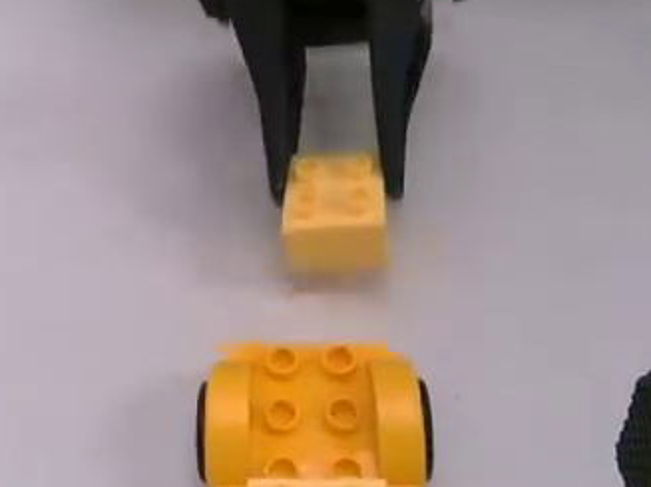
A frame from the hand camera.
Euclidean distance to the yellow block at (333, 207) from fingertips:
6 inches
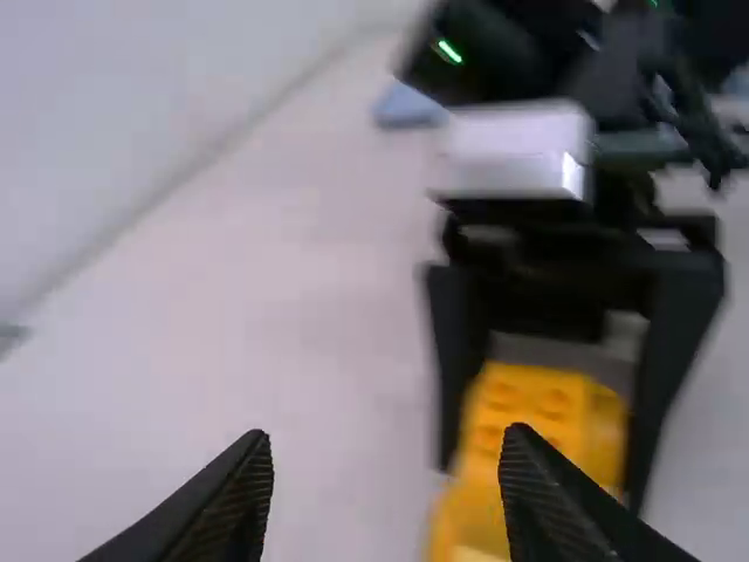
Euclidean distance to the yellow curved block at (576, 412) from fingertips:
4 inches
